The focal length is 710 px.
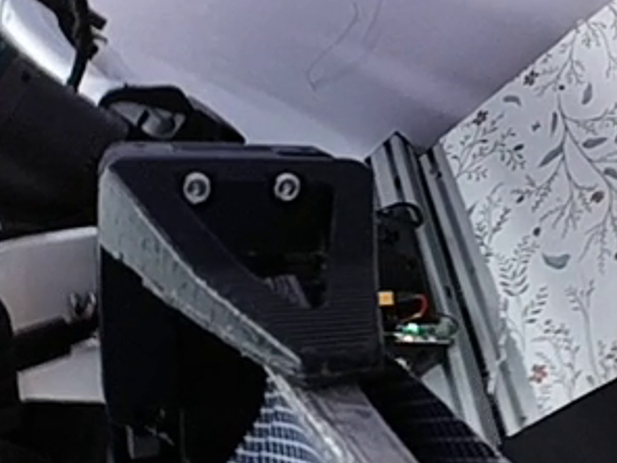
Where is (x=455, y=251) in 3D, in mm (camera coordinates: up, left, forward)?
(-17, -127, 606)

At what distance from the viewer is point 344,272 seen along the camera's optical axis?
0.14 meters

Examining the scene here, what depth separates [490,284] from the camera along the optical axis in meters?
0.55

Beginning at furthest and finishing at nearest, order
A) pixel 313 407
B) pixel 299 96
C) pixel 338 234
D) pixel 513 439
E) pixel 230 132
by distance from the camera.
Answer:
1. pixel 299 96
2. pixel 513 439
3. pixel 230 132
4. pixel 338 234
5. pixel 313 407

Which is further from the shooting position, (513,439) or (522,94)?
(522,94)

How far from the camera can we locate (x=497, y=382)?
19.40 inches

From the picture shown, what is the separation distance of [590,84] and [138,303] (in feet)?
1.72

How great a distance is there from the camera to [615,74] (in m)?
0.56

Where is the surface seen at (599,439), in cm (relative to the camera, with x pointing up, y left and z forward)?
(-12.6, -17.4, 39.1)

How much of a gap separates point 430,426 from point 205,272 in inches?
1.99

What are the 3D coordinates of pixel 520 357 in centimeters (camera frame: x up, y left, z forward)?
(-9.0, -15.1, 48.7)

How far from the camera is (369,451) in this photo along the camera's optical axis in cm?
9.1

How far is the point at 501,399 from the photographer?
48.2 cm

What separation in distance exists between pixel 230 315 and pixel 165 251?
23 mm

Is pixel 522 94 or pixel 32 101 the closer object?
pixel 32 101

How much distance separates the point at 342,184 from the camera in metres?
0.17

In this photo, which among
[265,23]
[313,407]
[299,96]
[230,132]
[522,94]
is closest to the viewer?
[313,407]

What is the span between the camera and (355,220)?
15.7 cm

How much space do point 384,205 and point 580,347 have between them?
1.015 feet

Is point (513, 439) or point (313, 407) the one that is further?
point (513, 439)

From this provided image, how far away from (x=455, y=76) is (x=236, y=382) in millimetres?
619

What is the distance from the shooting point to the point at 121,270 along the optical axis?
166mm

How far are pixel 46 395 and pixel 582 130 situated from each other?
49.4 cm
